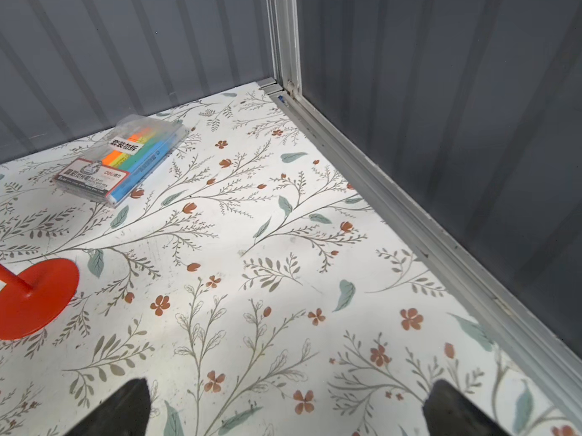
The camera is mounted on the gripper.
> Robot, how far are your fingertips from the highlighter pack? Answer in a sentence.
The separation between the fingertips and the highlighter pack measures 34.9 cm.
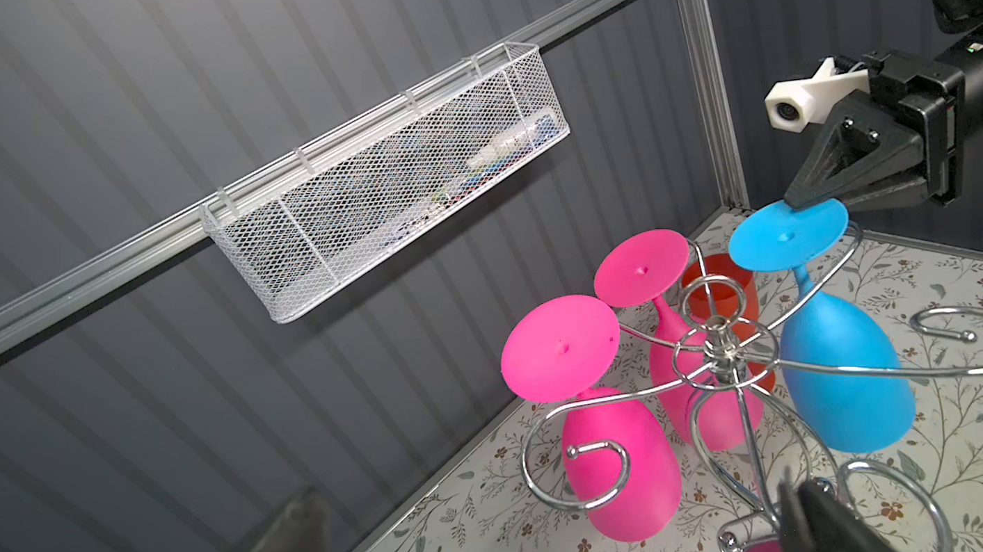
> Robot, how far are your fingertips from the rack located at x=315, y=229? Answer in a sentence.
The separation between the fingertips and the rack located at x=315, y=229 measures 43.7 cm.
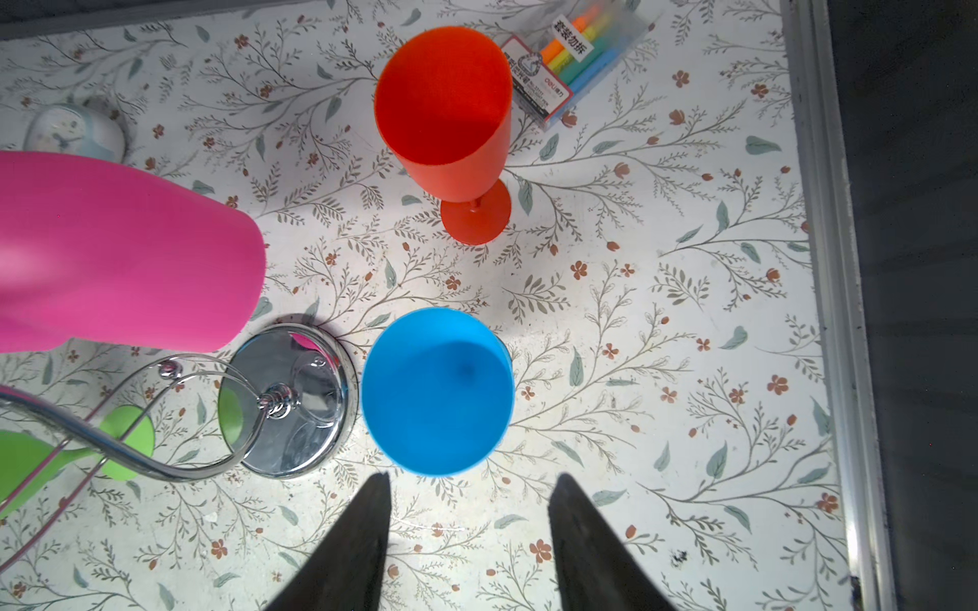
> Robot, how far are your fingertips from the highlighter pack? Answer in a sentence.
The separation between the fingertips and the highlighter pack measures 39.4 cm.
